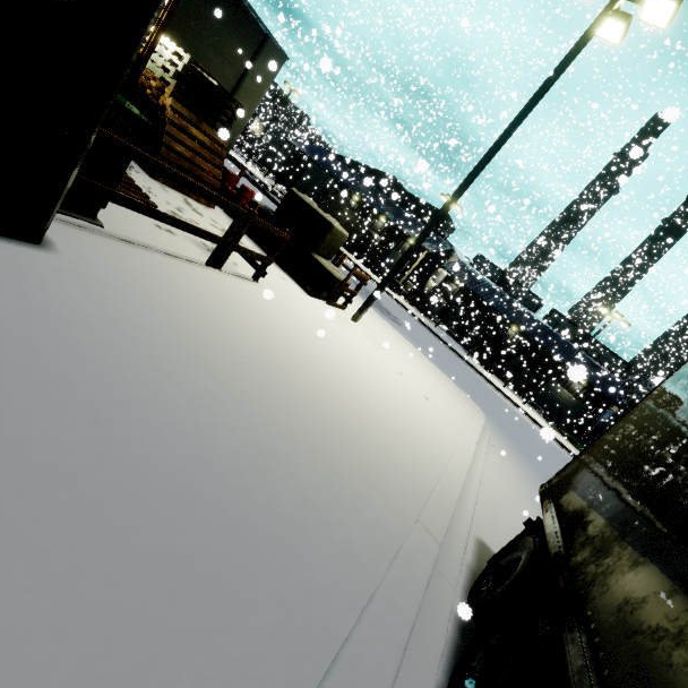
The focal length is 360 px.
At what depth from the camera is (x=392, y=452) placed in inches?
193

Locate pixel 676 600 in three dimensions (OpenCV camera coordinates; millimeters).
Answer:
(1646, 1270, 1766)

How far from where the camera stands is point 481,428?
10.3 metres

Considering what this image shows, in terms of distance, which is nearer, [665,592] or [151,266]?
[665,592]

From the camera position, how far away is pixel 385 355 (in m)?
9.62

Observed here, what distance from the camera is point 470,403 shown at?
1264cm

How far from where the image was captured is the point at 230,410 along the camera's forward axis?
332 centimetres

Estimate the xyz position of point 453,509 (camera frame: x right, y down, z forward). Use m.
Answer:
(1.41, 2.14, 4.65)

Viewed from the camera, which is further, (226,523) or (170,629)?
(226,523)

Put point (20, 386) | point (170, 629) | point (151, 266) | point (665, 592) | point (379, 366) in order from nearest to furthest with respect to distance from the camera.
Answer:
point (170, 629) → point (665, 592) → point (20, 386) → point (151, 266) → point (379, 366)

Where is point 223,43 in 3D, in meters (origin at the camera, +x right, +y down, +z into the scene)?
(-3.55, -8.86, 10.77)

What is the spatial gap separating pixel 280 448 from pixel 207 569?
4.52ft

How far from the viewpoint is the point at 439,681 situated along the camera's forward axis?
9.12ft

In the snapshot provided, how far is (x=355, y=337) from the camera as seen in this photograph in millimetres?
9044

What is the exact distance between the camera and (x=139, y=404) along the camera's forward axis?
2675mm

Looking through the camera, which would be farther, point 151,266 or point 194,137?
point 194,137

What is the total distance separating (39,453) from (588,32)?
12409 millimetres

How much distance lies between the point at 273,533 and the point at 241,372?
1.88 metres

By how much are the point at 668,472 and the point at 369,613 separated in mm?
2476

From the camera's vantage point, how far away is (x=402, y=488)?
4309mm

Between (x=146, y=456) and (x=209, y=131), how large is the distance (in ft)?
33.3

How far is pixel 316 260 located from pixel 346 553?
8200 mm

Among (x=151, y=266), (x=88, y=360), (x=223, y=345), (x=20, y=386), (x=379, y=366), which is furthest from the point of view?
(x=379, y=366)
